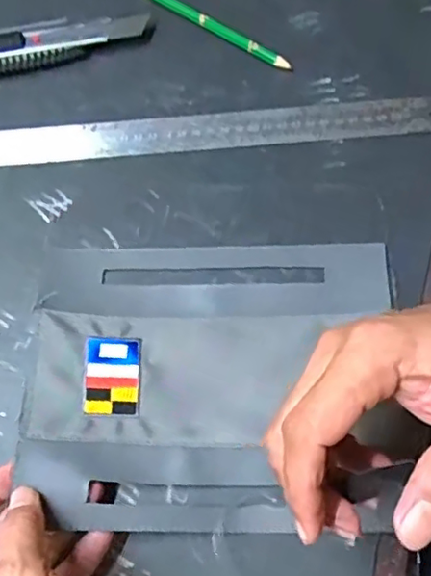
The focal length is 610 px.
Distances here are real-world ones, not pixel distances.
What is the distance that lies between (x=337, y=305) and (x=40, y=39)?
287 mm

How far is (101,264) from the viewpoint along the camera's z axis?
0.396 meters

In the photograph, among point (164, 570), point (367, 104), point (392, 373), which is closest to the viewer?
point (392, 373)

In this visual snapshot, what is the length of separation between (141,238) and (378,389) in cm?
21.3

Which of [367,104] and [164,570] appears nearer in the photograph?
[164,570]

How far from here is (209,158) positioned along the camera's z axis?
1.400 feet

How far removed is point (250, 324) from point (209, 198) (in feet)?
0.306

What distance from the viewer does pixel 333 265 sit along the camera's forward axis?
1.284 feet

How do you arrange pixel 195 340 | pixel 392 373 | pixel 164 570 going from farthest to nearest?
pixel 195 340 > pixel 164 570 > pixel 392 373

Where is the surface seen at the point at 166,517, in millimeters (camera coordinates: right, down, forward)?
(-27, 125, 323)

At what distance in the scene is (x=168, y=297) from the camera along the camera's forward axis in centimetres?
38.5

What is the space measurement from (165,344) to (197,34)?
0.794 feet

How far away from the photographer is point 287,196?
41.5 centimetres

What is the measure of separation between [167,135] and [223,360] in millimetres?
171

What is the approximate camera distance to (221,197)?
1.353 ft

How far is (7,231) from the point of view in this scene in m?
0.409

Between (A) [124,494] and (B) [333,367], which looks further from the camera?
(A) [124,494]

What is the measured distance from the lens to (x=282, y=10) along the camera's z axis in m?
0.466

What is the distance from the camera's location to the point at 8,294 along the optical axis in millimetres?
391

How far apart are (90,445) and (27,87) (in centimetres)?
26.5

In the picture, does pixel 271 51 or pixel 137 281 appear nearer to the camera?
pixel 137 281

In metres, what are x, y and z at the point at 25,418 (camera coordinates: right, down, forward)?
(-0.105, 0.072, 0.333)

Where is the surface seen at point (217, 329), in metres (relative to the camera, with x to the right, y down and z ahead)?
(0.002, 0.026, 0.373)
